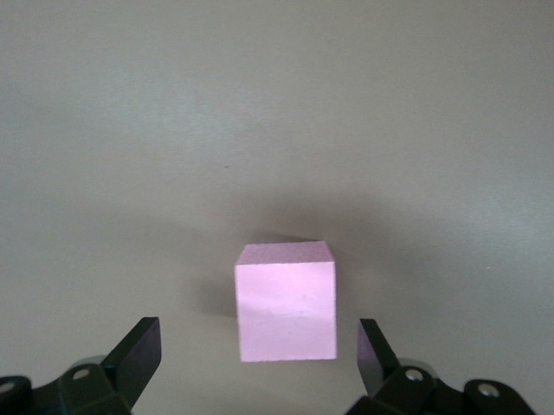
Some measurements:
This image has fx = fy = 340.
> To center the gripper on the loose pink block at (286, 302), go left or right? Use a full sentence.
Relative to the gripper, the loose pink block at (286, 302) is on the right.
